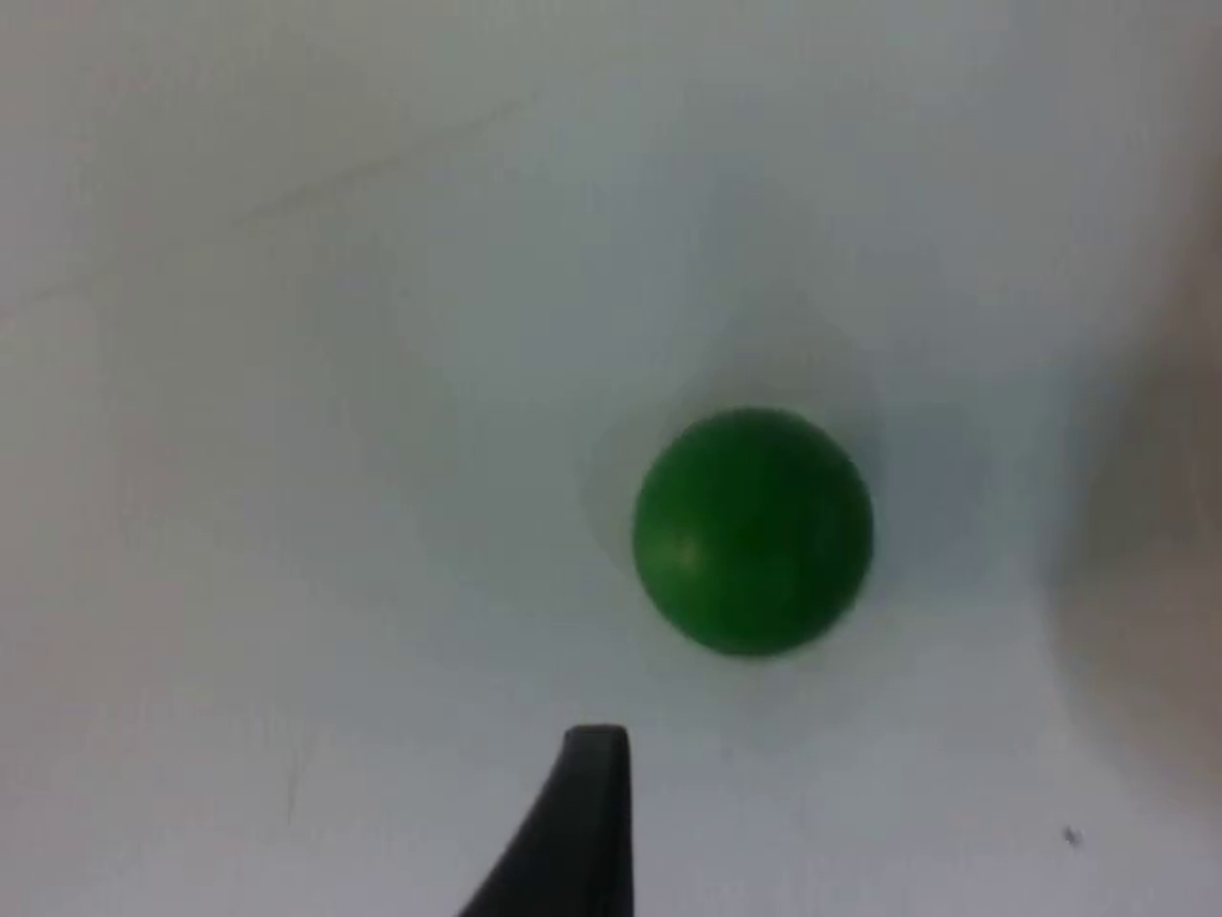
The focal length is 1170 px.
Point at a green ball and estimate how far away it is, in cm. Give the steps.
Pixel: (753, 530)
Endpoints: (667, 618), (837, 448)
Apparent size = sqrt((837 - 667)^2 + (618 - 448)^2) = 240 px
Physical size ≈ 4.2 cm
Depth = focal length * physical size / apparent size = 1170 * 4.2 / 240 = 20.5 cm
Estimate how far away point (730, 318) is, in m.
0.24
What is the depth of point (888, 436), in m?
0.24
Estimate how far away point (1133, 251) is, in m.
0.24
